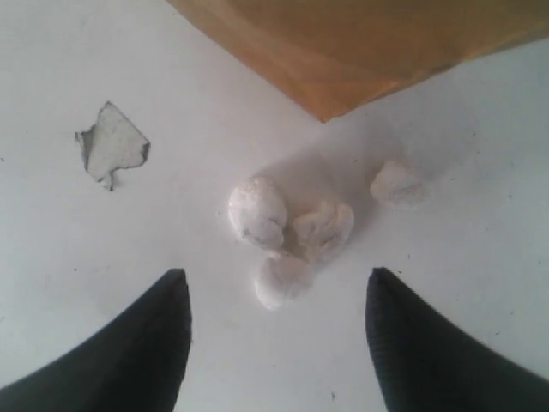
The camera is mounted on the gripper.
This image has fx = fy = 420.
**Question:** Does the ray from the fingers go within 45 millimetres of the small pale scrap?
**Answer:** no

